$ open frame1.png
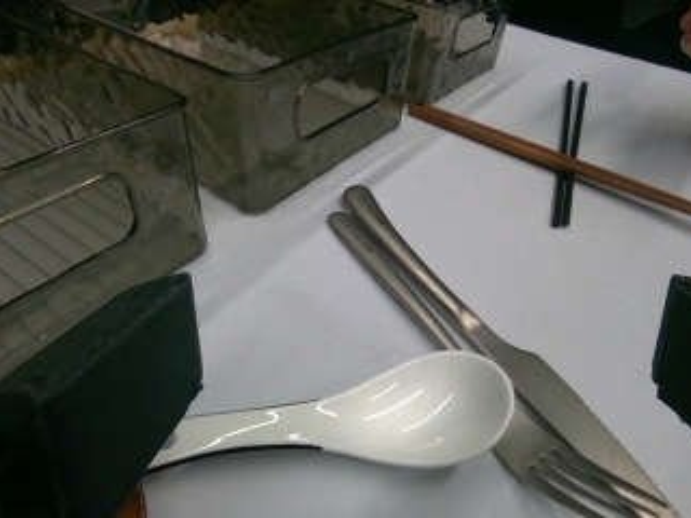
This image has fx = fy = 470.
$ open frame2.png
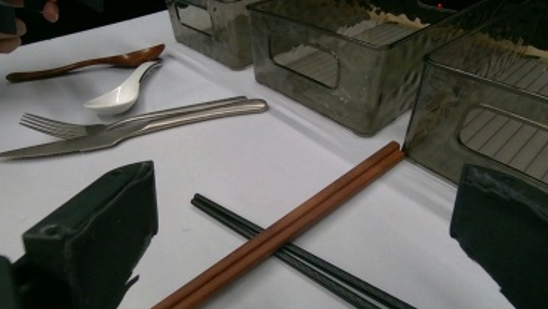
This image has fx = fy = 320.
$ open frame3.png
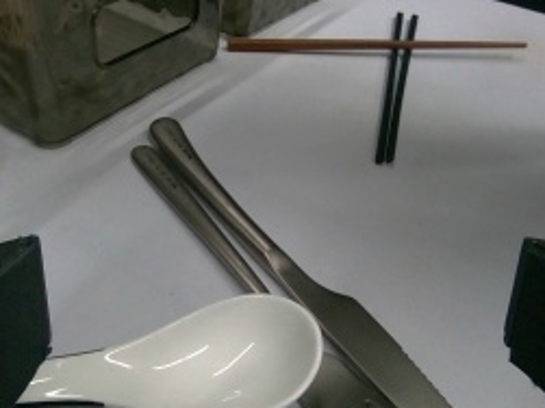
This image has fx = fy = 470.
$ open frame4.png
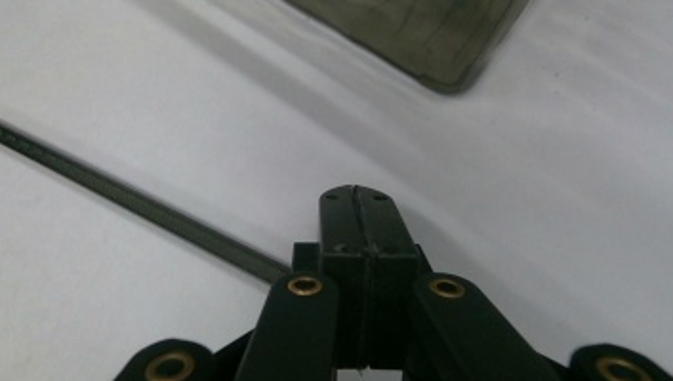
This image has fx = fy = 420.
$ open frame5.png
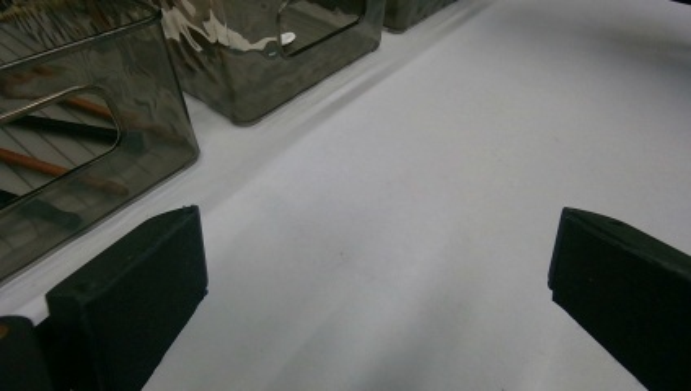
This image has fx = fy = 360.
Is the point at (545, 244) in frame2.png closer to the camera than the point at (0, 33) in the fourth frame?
Yes.
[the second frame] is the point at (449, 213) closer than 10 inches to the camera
Yes.
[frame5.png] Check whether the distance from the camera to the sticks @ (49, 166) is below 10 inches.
Yes.
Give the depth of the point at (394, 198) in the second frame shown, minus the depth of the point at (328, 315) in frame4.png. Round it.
6 inches.
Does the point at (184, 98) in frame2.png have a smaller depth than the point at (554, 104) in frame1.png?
Yes.
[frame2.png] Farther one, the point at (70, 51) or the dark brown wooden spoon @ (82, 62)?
The point at (70, 51).
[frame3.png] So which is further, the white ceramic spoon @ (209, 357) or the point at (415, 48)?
The point at (415, 48).
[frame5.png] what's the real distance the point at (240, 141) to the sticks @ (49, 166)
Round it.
~4 inches.
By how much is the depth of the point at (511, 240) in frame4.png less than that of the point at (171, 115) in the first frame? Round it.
3 inches.
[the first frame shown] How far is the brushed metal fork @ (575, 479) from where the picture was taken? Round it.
~6 inches.
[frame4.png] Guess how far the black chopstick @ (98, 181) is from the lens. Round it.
~4 inches.
